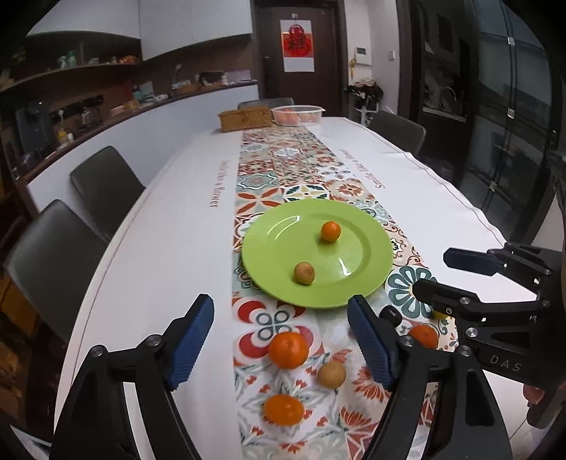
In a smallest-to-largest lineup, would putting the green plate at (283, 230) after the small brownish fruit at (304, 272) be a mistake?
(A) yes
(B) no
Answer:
B
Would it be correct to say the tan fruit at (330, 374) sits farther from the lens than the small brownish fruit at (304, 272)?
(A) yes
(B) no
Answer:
B
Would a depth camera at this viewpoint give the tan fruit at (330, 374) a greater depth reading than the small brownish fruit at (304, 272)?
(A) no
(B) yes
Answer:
A
